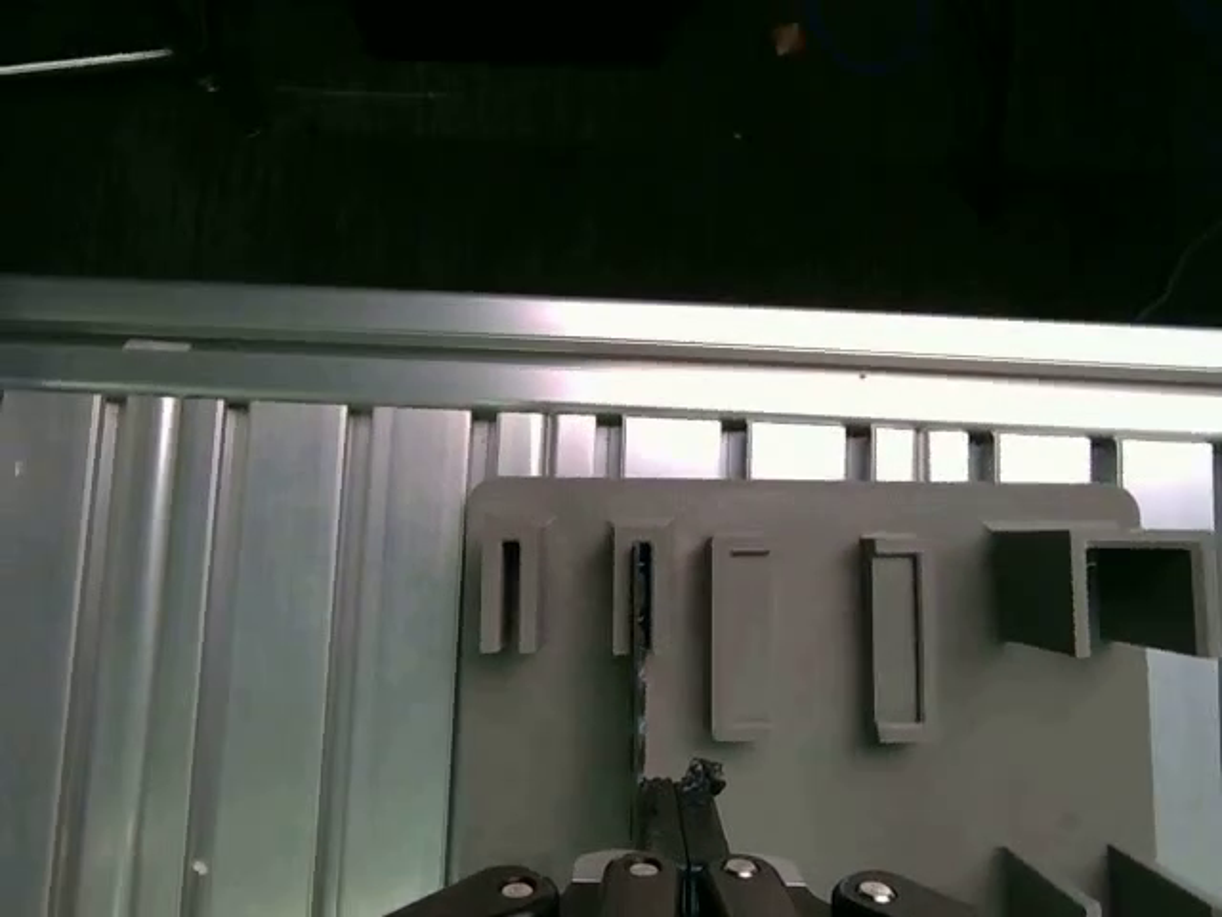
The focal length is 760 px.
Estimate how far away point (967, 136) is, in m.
1.092
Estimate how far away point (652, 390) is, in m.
0.240
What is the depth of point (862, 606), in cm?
22.9
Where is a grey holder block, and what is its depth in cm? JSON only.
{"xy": [898, 568], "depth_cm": 22.2}
